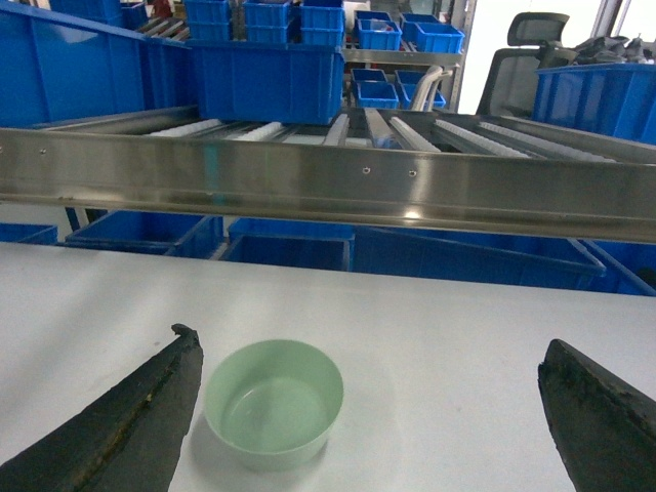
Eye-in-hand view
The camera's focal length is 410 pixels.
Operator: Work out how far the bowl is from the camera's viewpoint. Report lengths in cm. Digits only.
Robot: 39.0
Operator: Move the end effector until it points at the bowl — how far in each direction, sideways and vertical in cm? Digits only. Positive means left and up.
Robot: (7.3, -24.8)
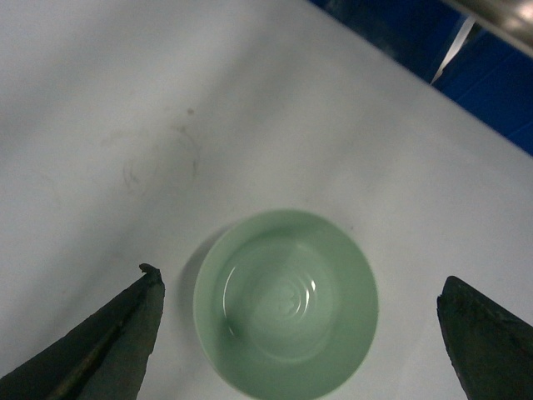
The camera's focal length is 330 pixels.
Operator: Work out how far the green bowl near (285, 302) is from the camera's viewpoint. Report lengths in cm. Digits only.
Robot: 25.3
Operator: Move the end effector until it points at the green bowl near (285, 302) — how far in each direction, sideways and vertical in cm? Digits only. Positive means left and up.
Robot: (0.3, -11.9)
